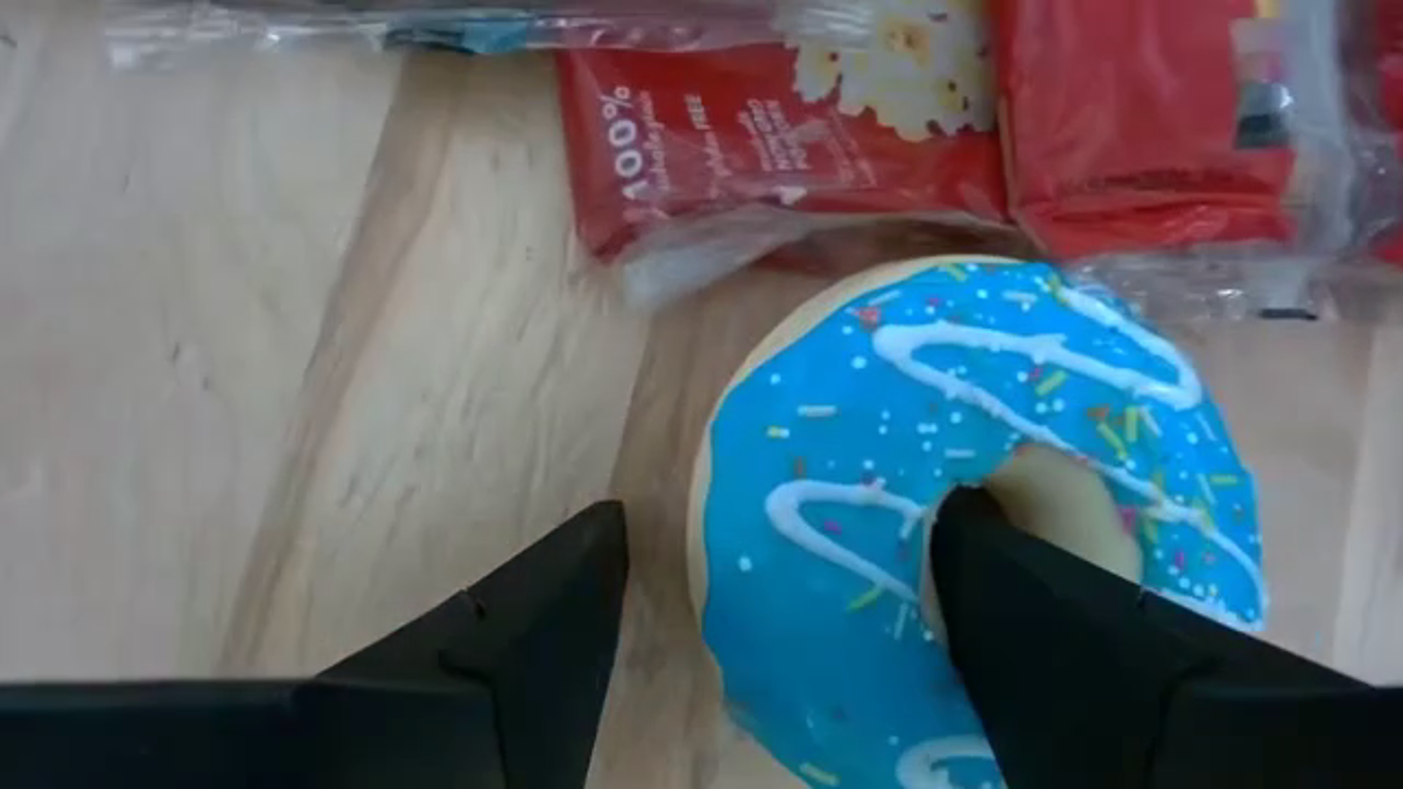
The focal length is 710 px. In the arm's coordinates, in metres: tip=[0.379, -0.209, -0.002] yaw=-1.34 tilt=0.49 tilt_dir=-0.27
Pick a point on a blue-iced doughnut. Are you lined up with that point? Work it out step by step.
Blue-iced doughnut: pixel (845, 450)
Where the gripper would land: (772, 525)
Gap right in the image ≈ -0.001 m
Gap up in the image ≈ 0.012 m
Image right, in the arm's axes = (cos(yaw), sin(yaw)) = (cos(-1.34), sin(-1.34)) = (0.229, -0.973)
Image up, in the arm's axes = (-sin(yaw), cos(yaw)) = (0.973, 0.229)
Move = gap right × image right + gap up × image up = -0.001 × (0.229, -0.973) + 0.012 × (0.973, 0.229) = (0.011, 0.004) m
Goal = tip + move = (0.379, -0.209) + (0.011, 0.004) = (0.390, -0.205) m
Distance to move = √(0.011² + 0.004²) = 0.012 m
Lined up (within 0.02 m)? 0.012 < 0.02, so yes
